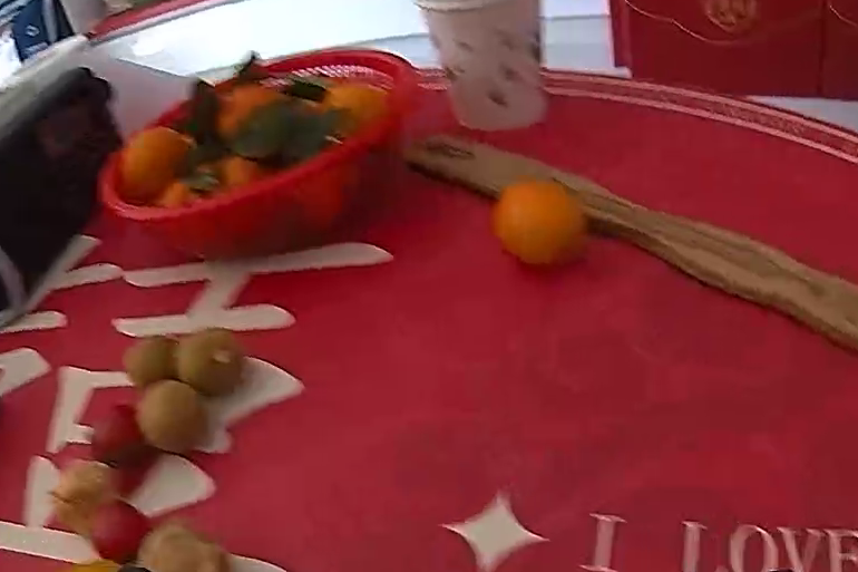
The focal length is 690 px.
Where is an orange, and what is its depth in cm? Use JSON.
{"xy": [536, 219], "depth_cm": 25.4}
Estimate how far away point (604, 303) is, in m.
0.253
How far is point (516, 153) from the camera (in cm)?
34.1
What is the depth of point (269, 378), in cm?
25.9
